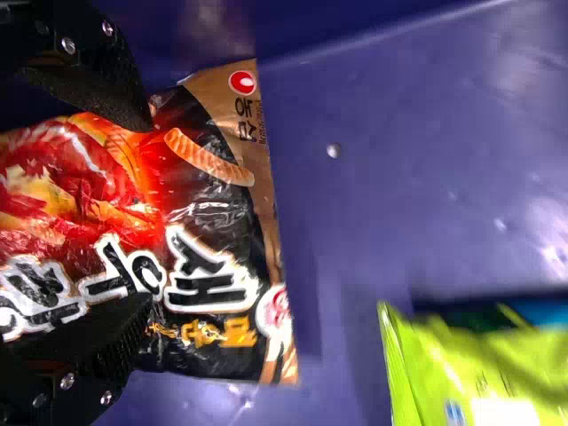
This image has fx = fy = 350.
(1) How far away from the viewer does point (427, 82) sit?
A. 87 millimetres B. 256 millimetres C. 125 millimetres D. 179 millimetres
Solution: D. 179 millimetres
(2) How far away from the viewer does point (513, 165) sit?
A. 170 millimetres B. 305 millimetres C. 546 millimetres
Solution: A. 170 millimetres
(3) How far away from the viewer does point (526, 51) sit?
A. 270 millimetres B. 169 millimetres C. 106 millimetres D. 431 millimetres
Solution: B. 169 millimetres
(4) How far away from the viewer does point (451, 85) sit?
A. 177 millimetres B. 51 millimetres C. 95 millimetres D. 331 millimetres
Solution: A. 177 millimetres
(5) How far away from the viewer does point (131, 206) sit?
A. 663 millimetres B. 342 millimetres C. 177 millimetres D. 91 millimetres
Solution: C. 177 millimetres
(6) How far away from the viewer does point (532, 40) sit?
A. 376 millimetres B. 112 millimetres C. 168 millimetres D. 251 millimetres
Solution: C. 168 millimetres
